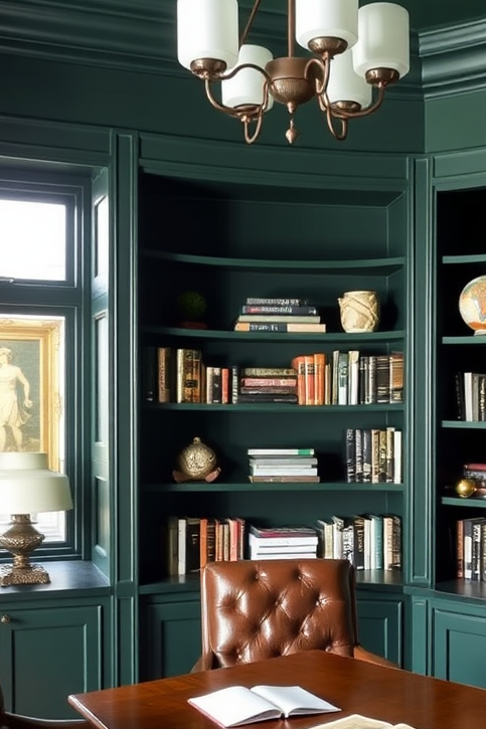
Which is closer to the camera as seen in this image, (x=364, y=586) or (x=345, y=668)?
(x=345, y=668)

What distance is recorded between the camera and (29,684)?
3.75 meters

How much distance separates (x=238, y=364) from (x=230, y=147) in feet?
3.13

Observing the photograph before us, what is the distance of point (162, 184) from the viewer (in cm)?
431

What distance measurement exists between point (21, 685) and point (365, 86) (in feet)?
8.27

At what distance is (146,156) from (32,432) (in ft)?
4.10

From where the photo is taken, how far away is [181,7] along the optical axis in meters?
2.26

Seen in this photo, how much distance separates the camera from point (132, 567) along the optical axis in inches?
154

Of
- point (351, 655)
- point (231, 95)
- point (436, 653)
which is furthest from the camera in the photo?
point (436, 653)

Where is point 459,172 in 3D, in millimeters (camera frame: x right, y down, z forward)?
(900, -792, 4210)

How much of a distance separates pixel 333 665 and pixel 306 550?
1.23m

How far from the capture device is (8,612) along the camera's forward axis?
12.2 ft

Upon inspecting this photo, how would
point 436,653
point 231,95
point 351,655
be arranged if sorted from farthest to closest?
point 436,653 > point 351,655 > point 231,95

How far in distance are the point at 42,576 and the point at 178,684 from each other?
1186mm

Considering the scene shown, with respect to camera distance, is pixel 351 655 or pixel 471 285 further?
pixel 471 285

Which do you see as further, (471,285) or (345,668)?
(471,285)

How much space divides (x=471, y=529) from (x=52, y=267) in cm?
212

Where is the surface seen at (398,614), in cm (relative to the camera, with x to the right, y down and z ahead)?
(66, 106, 414)

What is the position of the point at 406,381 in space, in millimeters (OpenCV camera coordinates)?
(695, 75, 4256)

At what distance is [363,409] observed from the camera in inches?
171

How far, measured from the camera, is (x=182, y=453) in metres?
4.28

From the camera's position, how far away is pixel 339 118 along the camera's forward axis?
2.48 m

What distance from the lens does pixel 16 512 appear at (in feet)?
12.2
